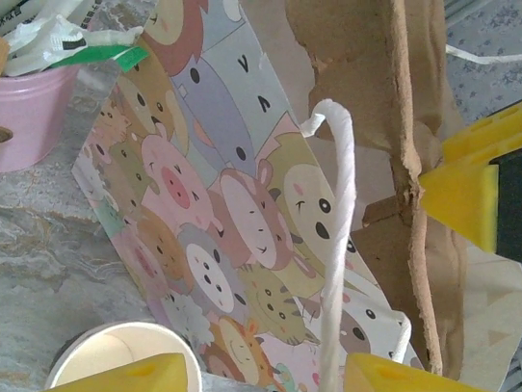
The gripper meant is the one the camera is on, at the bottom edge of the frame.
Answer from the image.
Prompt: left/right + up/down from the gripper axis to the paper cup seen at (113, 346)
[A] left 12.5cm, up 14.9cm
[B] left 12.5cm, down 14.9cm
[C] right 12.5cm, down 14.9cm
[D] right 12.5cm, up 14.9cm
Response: [B]

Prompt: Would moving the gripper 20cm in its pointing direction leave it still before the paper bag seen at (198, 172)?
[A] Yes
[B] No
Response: [B]

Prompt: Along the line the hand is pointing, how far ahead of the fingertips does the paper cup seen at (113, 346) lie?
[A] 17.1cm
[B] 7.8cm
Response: [A]

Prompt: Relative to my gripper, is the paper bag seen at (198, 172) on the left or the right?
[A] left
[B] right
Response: [A]

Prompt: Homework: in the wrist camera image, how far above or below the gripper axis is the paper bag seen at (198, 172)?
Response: Up 1.8cm

